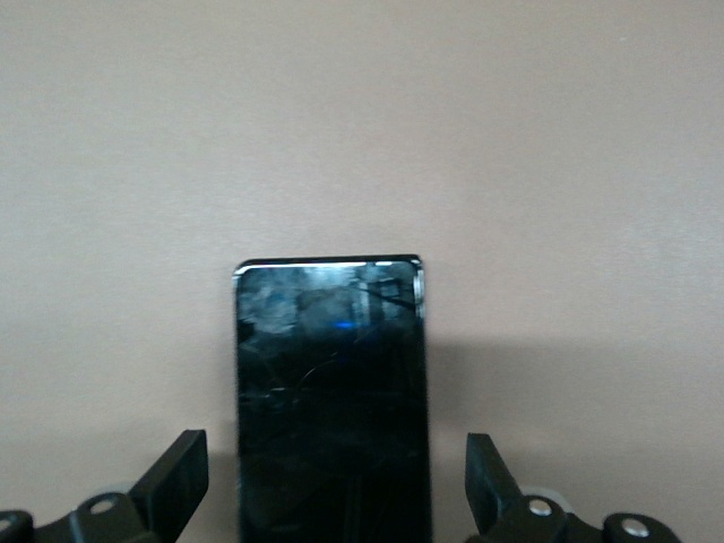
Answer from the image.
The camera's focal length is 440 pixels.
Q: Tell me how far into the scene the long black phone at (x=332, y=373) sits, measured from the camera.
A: 6.1 inches
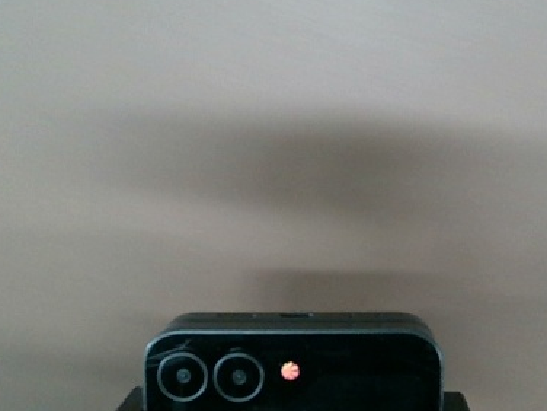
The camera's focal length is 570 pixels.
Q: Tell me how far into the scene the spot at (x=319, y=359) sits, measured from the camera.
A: 5.2 inches
